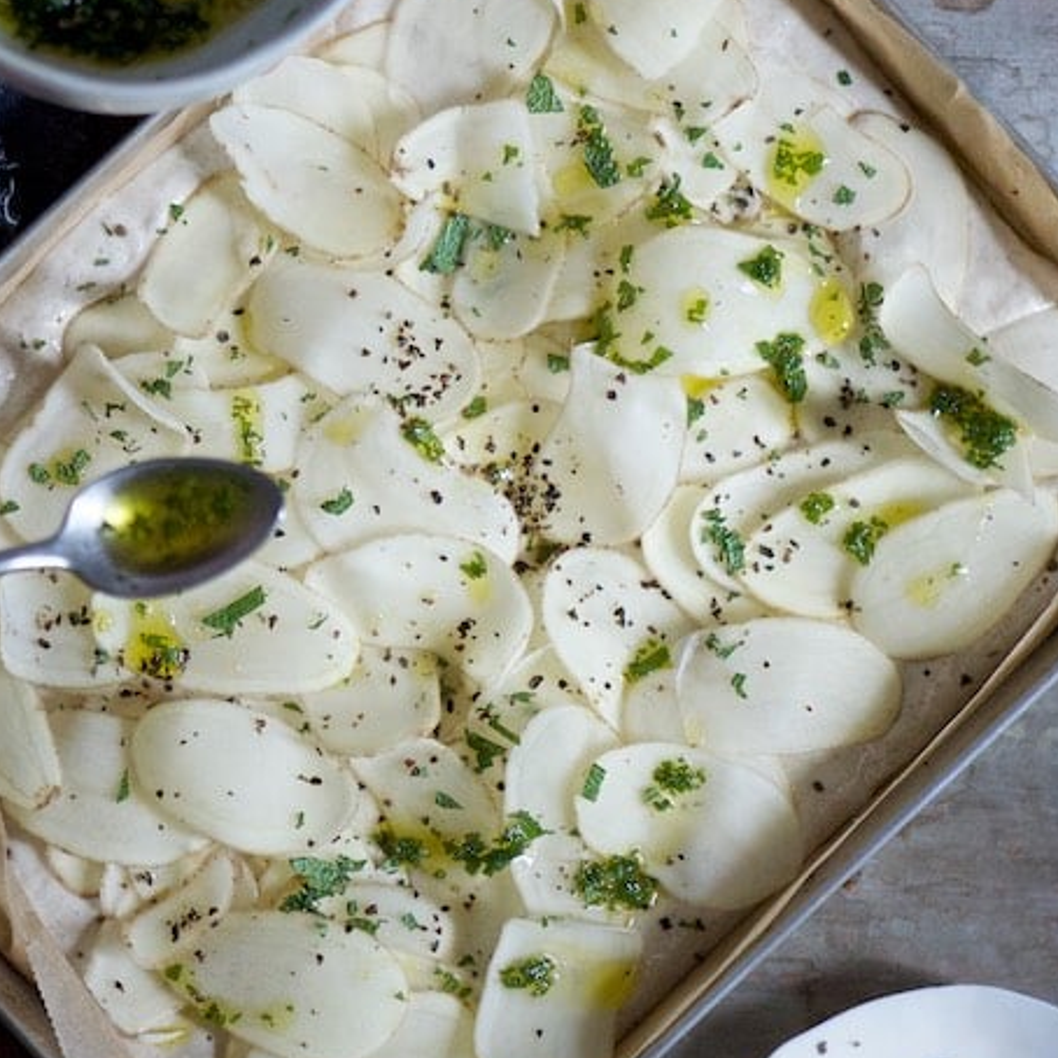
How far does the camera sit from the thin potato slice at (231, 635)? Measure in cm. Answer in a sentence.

From the lens, the thin potato slice at (231, 635) is about 76.9 centimeters away.

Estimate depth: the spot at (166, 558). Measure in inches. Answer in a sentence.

The spot at (166, 558) appears at a camera distance of 27.9 inches.

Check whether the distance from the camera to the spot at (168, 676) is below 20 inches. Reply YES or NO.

NO

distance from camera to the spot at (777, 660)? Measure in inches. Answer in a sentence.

In this image, the depth of the spot at (777, 660) is roughly 30.7 inches.

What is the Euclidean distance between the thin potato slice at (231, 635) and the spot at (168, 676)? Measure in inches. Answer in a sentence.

The distance from the thin potato slice at (231, 635) to the spot at (168, 676) is 0.9 inches.

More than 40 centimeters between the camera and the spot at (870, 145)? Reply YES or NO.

YES

